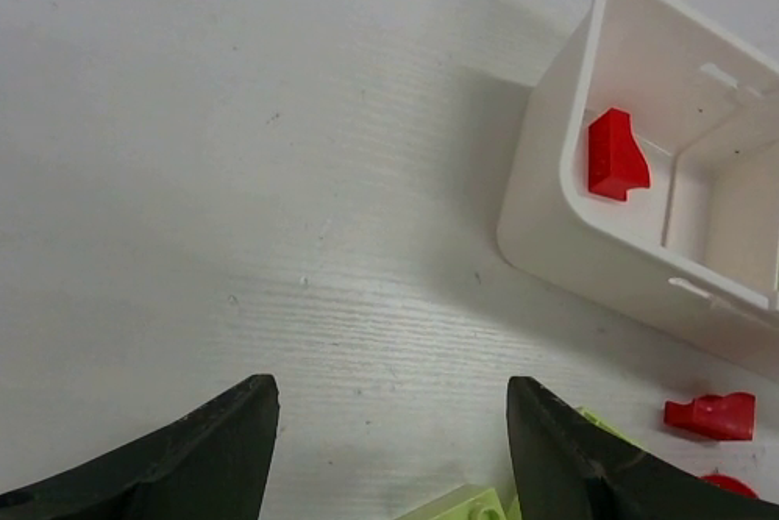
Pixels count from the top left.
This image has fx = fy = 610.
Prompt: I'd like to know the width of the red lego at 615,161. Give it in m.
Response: 0.022 meters

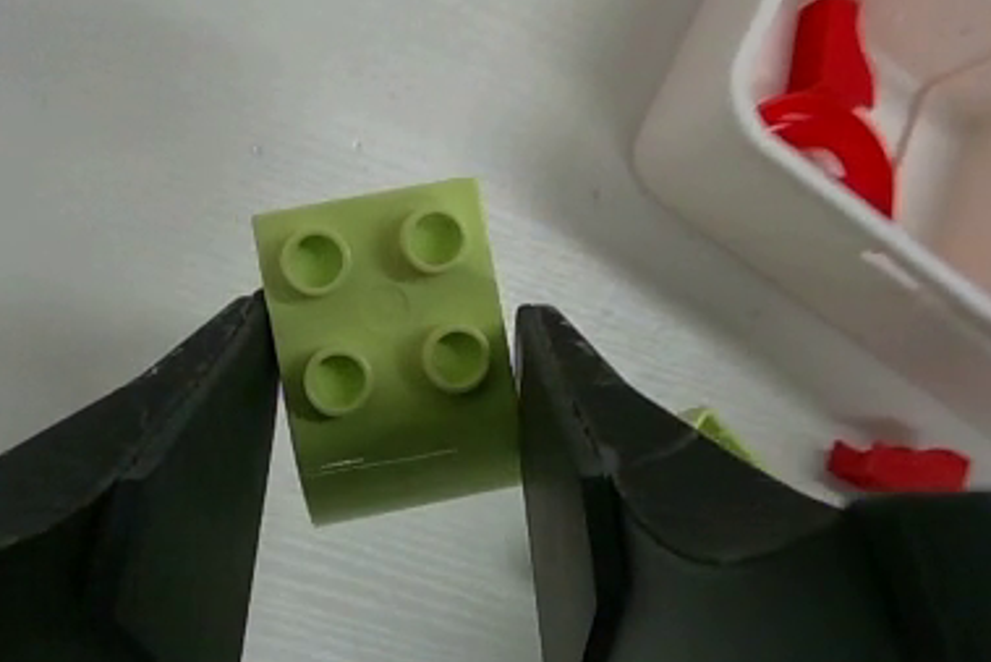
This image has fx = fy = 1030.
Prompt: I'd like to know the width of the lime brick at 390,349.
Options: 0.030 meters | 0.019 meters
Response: 0.030 meters

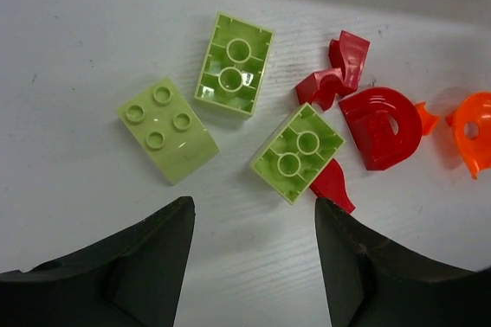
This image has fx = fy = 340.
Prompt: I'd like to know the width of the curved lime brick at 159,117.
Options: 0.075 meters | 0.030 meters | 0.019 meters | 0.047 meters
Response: 0.030 meters

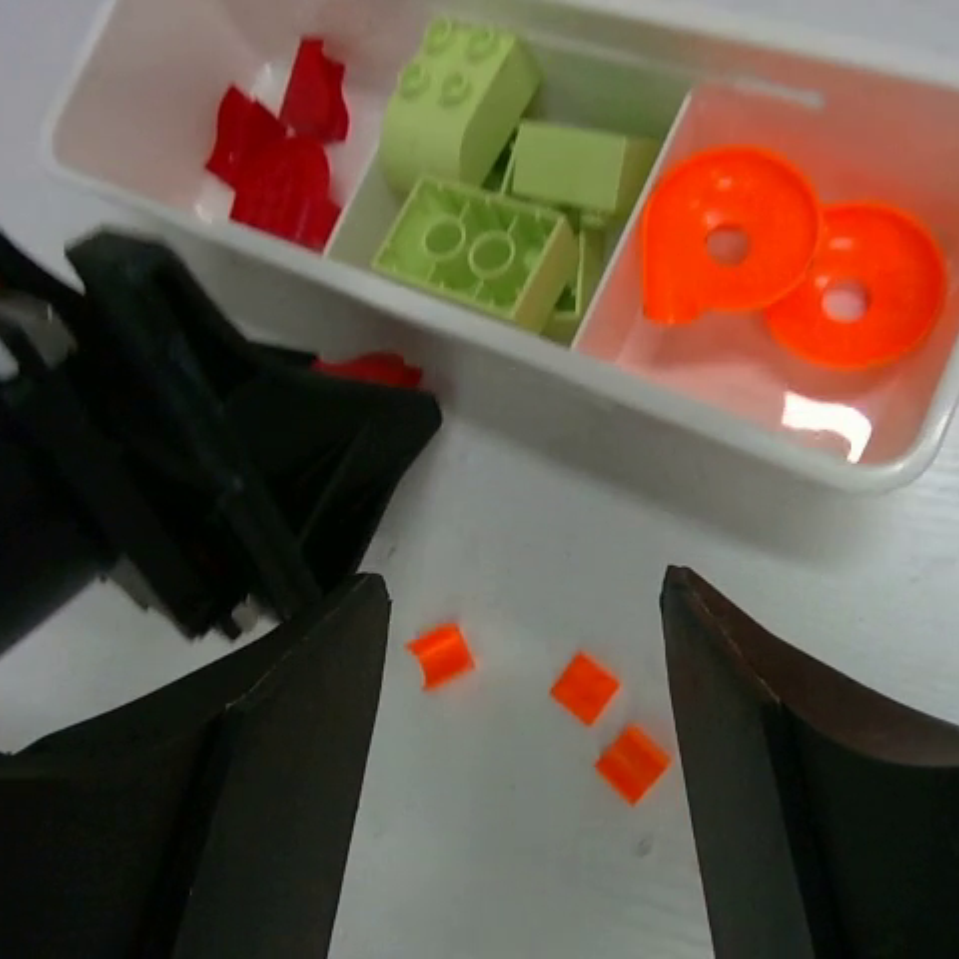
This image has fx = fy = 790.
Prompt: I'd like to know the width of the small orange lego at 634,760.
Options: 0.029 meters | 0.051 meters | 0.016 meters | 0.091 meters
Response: 0.016 meters

